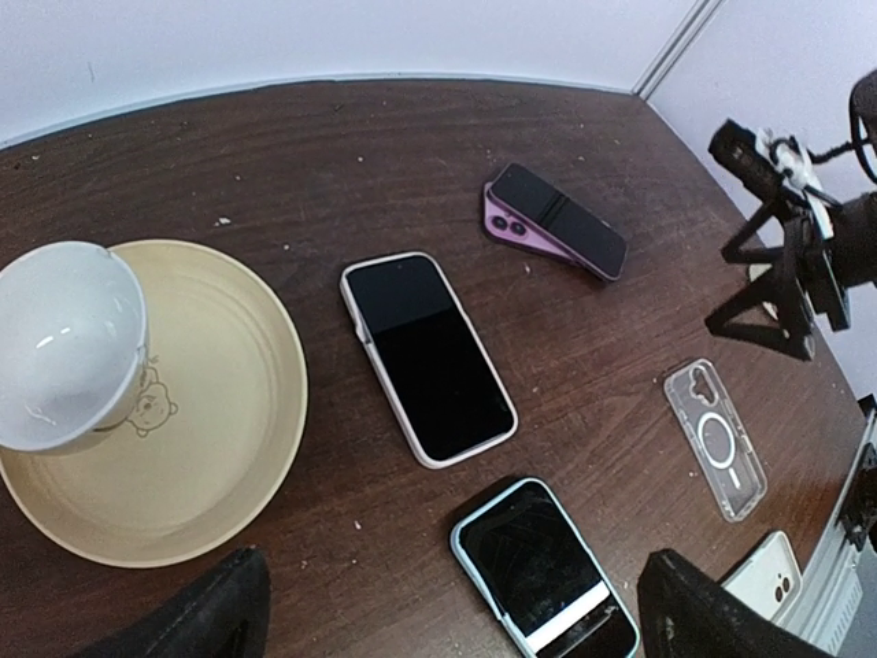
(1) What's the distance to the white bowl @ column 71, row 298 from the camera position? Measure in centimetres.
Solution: 20.1 centimetres
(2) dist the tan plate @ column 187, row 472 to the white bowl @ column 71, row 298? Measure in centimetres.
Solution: 12.1 centimetres
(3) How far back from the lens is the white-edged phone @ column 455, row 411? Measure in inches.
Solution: 11.6 inches
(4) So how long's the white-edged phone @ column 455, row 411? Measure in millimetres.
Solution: 152 millimetres
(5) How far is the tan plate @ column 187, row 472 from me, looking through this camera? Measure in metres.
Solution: 0.224 metres
